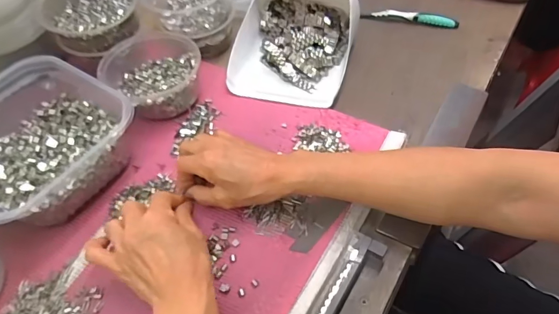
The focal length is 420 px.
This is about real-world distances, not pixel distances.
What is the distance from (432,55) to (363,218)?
29.5 centimetres

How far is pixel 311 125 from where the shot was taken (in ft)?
1.68

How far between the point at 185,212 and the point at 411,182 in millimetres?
236

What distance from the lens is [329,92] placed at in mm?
544

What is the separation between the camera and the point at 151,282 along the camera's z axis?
374 millimetres

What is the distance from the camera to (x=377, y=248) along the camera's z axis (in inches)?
15.62

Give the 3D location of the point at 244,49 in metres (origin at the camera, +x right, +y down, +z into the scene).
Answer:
(-0.044, -0.147, 0.596)

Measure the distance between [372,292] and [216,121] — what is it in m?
0.28

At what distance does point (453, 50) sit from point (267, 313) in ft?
1.47

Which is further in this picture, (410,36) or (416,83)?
(410,36)

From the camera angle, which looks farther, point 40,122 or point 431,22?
point 431,22

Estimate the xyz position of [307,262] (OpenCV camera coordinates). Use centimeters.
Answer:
(3.0, 10.7, 41.9)

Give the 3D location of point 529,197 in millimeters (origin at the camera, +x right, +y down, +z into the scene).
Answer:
(212, 34, 324)

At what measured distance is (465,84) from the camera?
0.53 metres

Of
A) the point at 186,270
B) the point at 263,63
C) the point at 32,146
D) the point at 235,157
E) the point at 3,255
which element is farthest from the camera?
the point at 263,63

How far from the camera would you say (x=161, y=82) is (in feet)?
1.86

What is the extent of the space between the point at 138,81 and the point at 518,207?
1.547 feet

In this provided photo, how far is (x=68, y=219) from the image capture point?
48.1 cm

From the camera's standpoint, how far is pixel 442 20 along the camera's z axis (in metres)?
0.60

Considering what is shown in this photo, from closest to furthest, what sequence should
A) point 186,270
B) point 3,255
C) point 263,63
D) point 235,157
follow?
1. point 186,270
2. point 235,157
3. point 3,255
4. point 263,63

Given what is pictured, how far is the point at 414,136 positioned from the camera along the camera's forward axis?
0.50 m

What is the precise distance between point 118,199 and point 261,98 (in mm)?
206

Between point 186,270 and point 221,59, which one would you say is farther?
point 221,59
